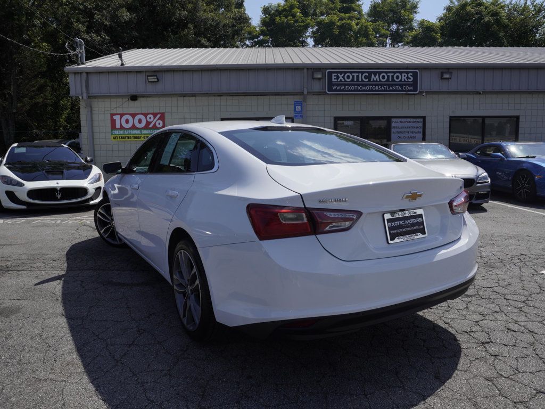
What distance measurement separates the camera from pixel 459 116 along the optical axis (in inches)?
600

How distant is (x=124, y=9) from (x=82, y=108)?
1537cm

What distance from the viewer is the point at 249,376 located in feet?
8.48

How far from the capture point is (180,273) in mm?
3139

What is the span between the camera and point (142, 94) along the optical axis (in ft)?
46.2

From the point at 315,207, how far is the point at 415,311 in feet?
2.77

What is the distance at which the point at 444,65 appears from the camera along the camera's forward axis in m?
14.4

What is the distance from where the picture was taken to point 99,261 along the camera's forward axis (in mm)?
4973

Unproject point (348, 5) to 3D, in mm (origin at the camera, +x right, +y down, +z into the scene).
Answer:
(7834, -20588, 46656)

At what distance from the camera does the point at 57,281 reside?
14.1 ft

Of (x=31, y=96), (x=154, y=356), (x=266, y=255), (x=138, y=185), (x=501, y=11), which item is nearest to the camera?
(x=266, y=255)

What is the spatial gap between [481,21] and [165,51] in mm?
24372

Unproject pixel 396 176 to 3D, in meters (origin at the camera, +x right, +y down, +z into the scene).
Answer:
(0.72, -0.16, 2.61)

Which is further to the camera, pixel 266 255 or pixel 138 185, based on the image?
pixel 138 185

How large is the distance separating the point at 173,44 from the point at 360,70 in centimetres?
1634

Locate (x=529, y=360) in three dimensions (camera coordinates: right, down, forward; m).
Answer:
(1.53, 0.93, 2.69)

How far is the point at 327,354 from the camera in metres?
2.83

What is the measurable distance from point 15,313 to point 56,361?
102cm

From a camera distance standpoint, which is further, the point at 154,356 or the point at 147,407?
the point at 154,356

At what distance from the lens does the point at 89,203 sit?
8.54 m

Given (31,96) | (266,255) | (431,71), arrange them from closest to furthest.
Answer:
(266,255), (431,71), (31,96)

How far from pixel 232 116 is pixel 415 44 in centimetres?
3344

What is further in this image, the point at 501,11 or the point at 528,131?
the point at 501,11
